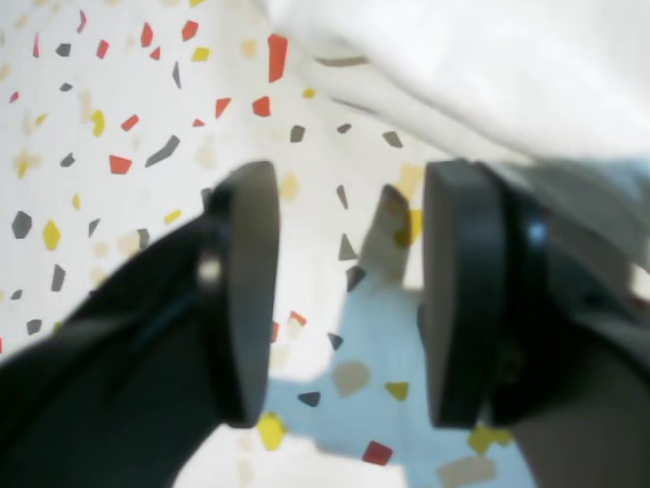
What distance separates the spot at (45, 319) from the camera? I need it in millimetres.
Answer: Roughly 278 millimetres from the viewpoint.
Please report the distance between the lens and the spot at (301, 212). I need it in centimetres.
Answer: The depth is 21.8 centimetres.
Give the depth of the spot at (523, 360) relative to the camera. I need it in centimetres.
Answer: It's roughly 9.1 centimetres from the lens.
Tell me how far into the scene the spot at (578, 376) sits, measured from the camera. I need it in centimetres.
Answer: 7.9 centimetres from the camera.
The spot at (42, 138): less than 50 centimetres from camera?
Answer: yes
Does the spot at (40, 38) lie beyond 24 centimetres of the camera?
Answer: yes
